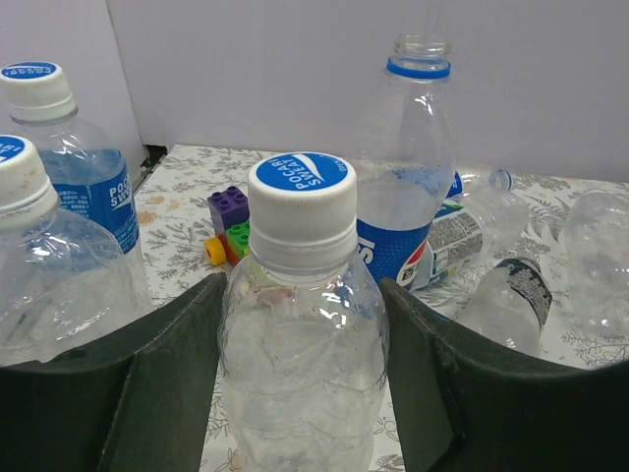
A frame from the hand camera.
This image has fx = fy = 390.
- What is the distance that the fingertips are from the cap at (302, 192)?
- 0.064 metres.
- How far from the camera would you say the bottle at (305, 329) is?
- 0.110 metres.
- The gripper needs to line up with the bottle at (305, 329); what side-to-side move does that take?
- Right: 0.001 metres.
